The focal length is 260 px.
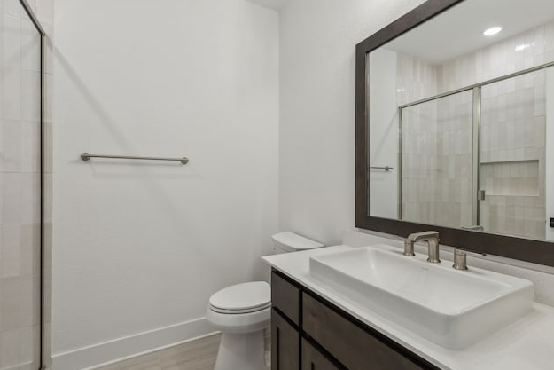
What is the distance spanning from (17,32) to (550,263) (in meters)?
2.22

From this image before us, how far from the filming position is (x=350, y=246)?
4.68ft

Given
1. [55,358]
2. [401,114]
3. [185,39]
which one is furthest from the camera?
[185,39]

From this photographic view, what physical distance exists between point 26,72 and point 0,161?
1.61ft

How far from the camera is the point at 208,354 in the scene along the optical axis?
5.61 ft

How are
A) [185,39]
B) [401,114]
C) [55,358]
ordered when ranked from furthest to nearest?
[185,39]
[55,358]
[401,114]

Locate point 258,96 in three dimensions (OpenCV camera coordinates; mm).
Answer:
(-153, -723, 2122)

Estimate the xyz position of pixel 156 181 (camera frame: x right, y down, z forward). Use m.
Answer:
(-0.82, -0.02, 1.75)

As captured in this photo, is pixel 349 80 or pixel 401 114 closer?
pixel 401 114

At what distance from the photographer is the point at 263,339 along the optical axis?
5.25 ft

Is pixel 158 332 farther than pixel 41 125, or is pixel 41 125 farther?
pixel 158 332

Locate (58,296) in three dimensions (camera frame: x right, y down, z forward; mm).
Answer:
(-1266, 648, 1494)

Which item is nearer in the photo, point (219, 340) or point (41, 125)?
point (41, 125)

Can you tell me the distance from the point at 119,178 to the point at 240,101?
3.37 ft

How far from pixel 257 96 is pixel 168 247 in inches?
52.6

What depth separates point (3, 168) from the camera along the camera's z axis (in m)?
1.10

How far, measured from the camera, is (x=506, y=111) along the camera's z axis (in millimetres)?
873

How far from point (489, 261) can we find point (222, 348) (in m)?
1.39

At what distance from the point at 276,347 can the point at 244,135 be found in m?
1.47

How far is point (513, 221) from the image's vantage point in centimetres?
85

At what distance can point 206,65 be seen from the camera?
1908 millimetres

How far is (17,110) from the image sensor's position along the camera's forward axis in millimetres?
1182

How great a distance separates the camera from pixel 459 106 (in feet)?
3.30
